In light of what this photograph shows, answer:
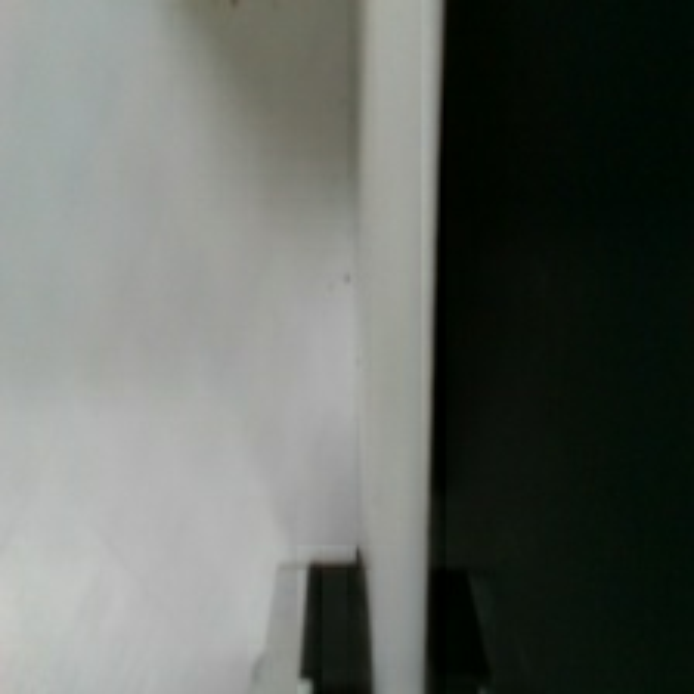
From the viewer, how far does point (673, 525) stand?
105 mm

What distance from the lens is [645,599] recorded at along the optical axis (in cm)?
10.9

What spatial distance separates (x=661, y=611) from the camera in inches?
4.32
